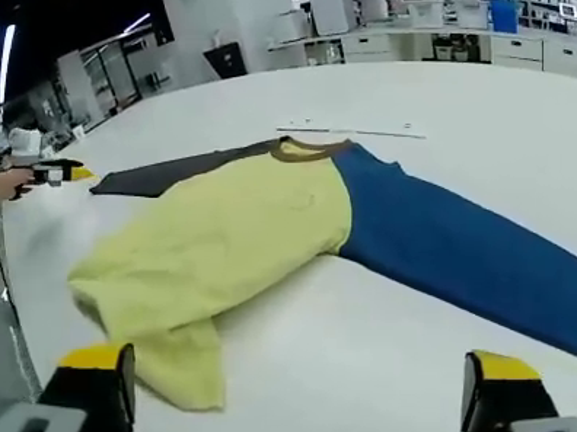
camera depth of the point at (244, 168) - 46.3 cm
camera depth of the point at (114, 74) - 486.0 cm
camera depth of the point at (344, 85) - 77.3 cm
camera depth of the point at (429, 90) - 60.5 cm
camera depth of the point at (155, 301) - 27.6 cm
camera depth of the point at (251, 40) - 259.5 cm
